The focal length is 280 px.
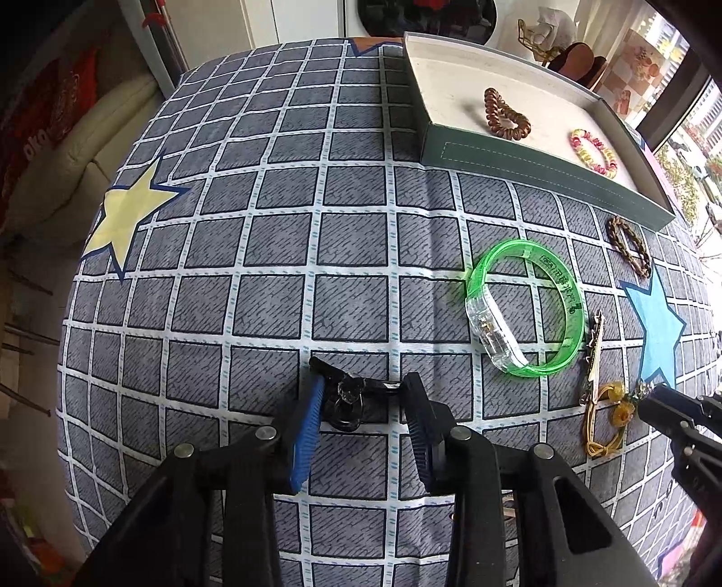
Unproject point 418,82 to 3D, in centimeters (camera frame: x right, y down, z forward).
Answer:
(4.0, -16.4, 15.0)

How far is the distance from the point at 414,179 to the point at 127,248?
8.45 inches

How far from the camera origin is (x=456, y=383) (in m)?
0.128

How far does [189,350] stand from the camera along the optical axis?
0.132 m

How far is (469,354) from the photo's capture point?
13.3 centimetres

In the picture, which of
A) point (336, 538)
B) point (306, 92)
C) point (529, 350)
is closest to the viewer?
point (336, 538)

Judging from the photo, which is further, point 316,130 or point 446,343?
point 316,130

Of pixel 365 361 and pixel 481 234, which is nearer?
pixel 365 361

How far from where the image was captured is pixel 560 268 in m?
0.136

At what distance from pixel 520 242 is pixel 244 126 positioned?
0.225m

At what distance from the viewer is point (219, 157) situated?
0.171 m

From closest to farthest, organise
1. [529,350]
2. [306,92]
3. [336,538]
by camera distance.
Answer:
[336,538] → [529,350] → [306,92]

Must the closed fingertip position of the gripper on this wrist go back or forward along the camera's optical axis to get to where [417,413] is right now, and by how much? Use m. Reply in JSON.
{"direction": "back", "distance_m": 0.040}

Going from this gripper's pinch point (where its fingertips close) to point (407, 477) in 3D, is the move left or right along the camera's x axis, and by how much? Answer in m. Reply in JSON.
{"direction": "right", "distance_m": 0.021}

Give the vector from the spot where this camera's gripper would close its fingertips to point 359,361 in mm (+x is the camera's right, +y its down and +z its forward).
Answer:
(-2, -10, 1)

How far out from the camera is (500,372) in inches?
5.15

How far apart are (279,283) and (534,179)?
0.187 m

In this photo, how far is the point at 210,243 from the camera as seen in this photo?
0.150m

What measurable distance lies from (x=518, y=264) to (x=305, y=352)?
0.132 meters

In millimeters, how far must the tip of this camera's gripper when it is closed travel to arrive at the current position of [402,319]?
36

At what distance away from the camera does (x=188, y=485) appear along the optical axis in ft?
0.164

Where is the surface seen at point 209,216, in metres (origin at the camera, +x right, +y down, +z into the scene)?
(-0.101, -0.060, 0.156)

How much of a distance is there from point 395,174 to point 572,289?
5.19 inches

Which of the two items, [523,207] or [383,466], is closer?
[383,466]

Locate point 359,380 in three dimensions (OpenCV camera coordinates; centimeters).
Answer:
(-0.2, 3.2, 12.0)

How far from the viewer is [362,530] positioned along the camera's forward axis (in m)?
0.107

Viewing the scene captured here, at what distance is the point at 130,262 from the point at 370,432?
0.197 meters
